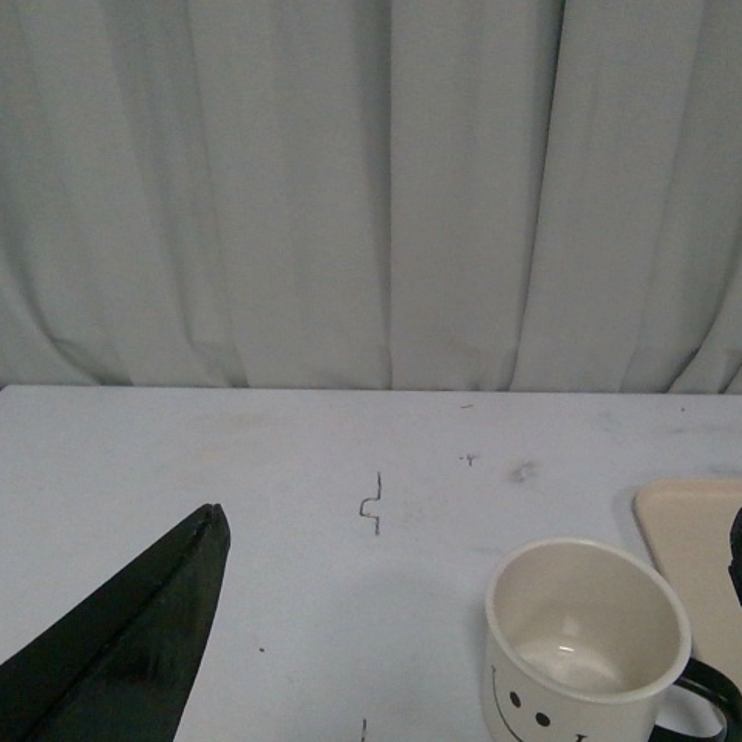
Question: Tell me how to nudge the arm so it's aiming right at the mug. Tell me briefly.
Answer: Jog 9.7 centimeters right and 24.2 centimeters down.

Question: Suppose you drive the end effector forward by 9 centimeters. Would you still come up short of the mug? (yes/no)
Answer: Yes.

